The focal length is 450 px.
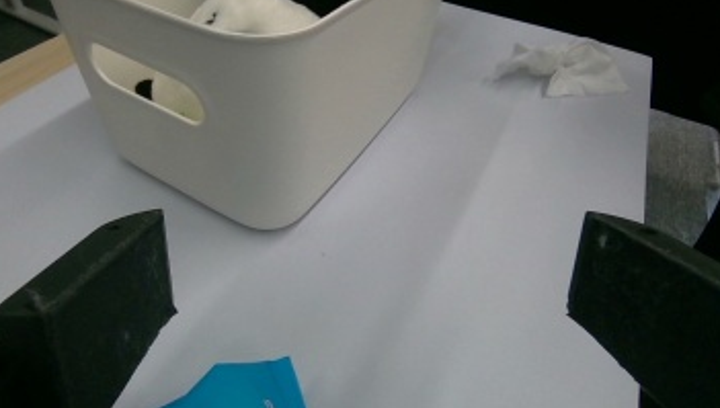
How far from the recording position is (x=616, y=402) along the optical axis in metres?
0.253

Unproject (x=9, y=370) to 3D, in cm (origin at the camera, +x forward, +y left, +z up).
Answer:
(5.8, 4.8, -2.3)

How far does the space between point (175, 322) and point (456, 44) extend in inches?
16.27

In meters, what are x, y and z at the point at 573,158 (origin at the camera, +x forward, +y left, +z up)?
(0.390, -0.180, 0.039)

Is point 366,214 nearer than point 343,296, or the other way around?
point 343,296

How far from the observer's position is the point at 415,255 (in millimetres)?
304

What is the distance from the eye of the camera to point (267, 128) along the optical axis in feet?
0.732

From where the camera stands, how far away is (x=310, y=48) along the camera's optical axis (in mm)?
200

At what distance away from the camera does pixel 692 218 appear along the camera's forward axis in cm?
135.6

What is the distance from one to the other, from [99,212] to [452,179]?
0.261 m

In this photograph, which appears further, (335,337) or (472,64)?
(472,64)

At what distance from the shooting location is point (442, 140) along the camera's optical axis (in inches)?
15.26

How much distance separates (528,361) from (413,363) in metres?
0.067

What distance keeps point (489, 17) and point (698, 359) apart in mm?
562

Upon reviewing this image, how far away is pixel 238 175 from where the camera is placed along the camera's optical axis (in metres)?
0.255

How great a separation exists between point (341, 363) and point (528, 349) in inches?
4.34

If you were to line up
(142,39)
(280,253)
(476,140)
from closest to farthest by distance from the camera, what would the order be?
(142,39), (280,253), (476,140)

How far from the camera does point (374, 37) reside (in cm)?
26.0

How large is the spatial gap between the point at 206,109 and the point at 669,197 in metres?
1.557

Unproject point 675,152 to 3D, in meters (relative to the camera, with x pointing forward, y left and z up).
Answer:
(1.560, -1.059, 0.173)

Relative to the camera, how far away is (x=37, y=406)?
0.059 meters

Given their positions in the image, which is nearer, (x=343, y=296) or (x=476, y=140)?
(x=343, y=296)

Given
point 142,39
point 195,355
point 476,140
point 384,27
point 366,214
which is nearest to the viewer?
point 142,39
